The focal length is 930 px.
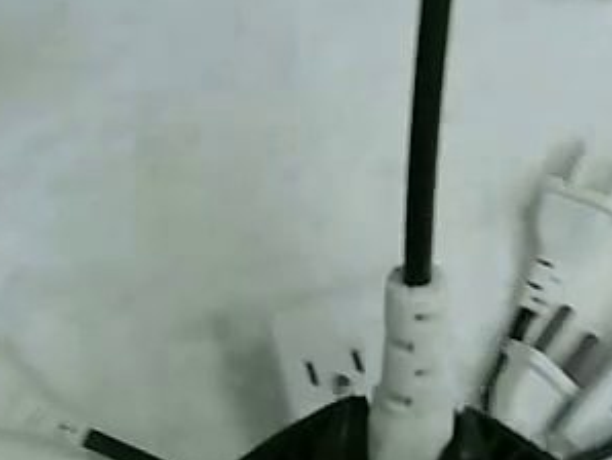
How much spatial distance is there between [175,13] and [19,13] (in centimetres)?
5.6

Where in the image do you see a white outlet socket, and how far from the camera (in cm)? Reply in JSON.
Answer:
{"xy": [319, 366], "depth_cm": 24.7}

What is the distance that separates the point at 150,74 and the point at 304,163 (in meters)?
0.066

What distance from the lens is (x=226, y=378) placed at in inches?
10.40

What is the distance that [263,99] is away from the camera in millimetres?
316

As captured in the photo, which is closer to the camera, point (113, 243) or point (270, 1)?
point (113, 243)

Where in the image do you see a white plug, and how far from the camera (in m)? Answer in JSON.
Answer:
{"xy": [405, 366], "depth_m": 0.132}

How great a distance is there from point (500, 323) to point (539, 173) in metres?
0.054

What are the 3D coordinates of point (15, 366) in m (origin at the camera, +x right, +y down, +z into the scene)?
(-0.081, 0.039, 0.274)

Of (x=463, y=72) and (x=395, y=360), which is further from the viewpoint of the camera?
(x=463, y=72)

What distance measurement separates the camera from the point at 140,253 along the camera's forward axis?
290 mm

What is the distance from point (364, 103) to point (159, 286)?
0.089m

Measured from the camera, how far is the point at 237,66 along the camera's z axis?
325 millimetres

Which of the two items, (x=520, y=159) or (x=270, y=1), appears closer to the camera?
(x=520, y=159)

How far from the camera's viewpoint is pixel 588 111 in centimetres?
29.1

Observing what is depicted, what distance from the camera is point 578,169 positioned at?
0.280 m

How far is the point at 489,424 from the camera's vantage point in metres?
0.132

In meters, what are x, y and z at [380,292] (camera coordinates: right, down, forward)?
(0.021, 0.017, 0.260)

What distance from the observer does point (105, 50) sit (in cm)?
33.7
